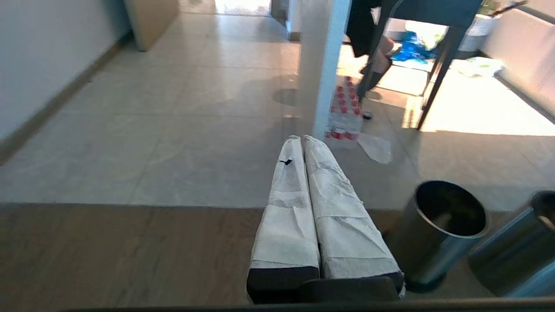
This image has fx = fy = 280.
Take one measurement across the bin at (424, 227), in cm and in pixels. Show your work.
Real size ≈ 19.3 cm
Edges: (404, 210), (459, 259)
Size in pixels = sqrt((459 - 404)^2 + (259 - 210)^2) = 74 px
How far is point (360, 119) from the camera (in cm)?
127.2
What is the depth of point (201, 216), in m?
1.046
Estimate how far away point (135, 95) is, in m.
1.642
